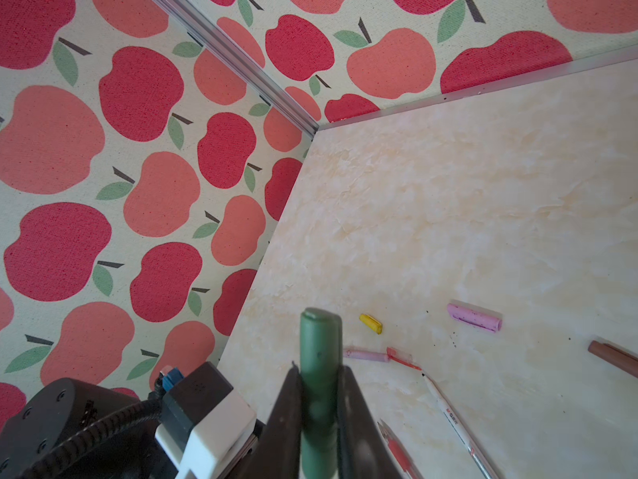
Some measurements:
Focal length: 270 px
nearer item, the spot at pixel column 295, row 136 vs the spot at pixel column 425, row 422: the spot at pixel column 425, row 422
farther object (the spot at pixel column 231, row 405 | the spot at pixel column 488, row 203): the spot at pixel column 488, row 203
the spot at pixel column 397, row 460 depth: 329 mm
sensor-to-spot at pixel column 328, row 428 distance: 88 mm
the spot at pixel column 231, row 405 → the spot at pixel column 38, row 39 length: 684 mm
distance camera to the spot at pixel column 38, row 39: 458 mm
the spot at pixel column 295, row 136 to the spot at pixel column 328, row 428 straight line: 807 mm
